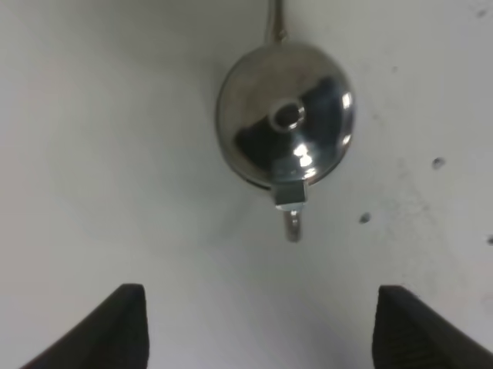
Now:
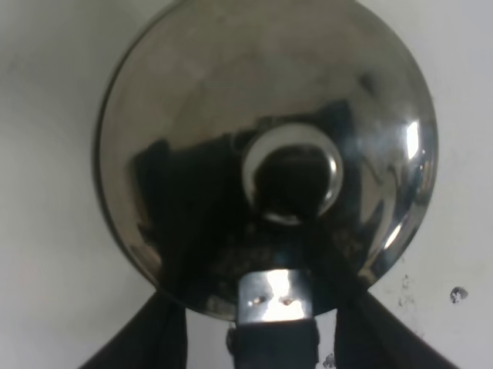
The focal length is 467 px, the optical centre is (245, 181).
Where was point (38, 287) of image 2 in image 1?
[193, 205]
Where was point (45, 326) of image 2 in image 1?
[200, 225]
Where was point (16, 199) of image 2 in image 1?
[173, 162]
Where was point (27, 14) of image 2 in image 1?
[160, 67]
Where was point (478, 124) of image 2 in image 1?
[419, 62]
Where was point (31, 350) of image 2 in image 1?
[196, 240]
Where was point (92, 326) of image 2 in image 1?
[224, 221]
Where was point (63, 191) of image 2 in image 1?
[195, 153]
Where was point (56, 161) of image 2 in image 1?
[189, 138]
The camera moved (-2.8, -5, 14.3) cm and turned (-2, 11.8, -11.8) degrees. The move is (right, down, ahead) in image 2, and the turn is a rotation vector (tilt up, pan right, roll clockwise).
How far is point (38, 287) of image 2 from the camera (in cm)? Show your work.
Same point in image 1: (193, 205)
Lens distortion: small
Corrected for the turn = (193, 205) rotated by (2, -11.8, 11.8) degrees = (90, 168)
Parallax in y = 168 - 287 = -119 px
Pixels from centre = 168 - 181 = -13 px
Depth = (focal length × move down - pixels from centre × move ahead) / parallax = (467 × (-5) - (-13) × 14.3) / (-119) = (-2335 - (-185.9)) / (-119) = -2149.1 / (-119) = 18.1 cm
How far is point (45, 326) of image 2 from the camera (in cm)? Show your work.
Same point in image 1: (200, 225)
Lens distortion: small
Corrected for the turn = (200, 225) rotated by (2, -11.8, 11.8) degrees = (94, 190)
Parallax in y = 190 - 326 = -136 px
Pixels from centre = 190 - 181 = 9 px
Depth = (focal length × move down - pixels from centre × move ahead) / parallax = (467 × (-5) - 9 × 14.3) / (-136) = (-2335 - 128.7) / (-136) = -2463.7 / (-136) = 18.1 cm
